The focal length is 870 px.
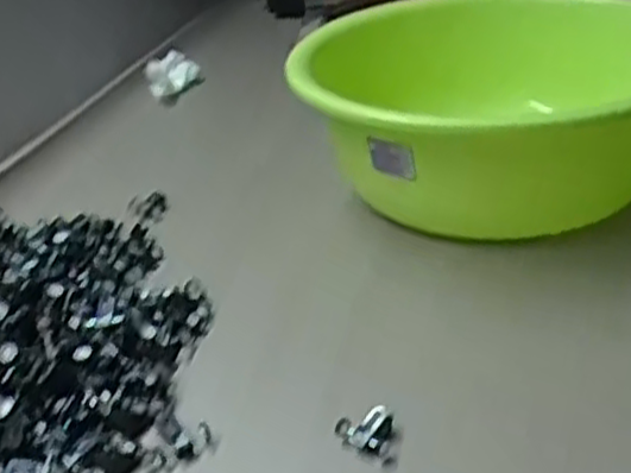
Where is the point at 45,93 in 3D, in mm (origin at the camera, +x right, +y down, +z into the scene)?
(-286, -152, 926)

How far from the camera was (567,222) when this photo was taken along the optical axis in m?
0.734

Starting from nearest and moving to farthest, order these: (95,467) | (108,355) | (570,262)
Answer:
(95,467)
(108,355)
(570,262)

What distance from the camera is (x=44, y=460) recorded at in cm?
47.2

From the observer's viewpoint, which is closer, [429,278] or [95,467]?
[95,467]

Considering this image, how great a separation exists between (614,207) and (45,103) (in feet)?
1.951

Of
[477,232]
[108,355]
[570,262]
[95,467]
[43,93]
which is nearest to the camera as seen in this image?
[95,467]

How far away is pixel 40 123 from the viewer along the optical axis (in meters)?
0.960

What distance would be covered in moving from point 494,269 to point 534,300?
0.048 metres

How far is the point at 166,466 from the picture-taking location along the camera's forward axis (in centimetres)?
47.8

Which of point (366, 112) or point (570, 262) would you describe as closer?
point (366, 112)

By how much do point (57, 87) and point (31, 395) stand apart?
0.492 meters

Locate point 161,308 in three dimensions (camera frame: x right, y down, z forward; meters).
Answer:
(-0.106, 0.049, 0.596)

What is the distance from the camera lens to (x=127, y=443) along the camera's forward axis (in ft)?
1.573

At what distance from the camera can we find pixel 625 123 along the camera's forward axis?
0.591 metres

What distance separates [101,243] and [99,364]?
16.8 cm

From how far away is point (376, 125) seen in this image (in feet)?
1.994

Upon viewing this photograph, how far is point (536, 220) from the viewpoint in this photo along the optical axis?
724 mm

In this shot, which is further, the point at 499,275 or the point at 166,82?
the point at 166,82

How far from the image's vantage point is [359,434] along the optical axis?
479 millimetres

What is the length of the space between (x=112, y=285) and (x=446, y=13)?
0.371m

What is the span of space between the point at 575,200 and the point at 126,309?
14.38 inches

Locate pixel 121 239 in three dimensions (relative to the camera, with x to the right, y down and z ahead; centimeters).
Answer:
(-15.2, 0.2, 68.5)
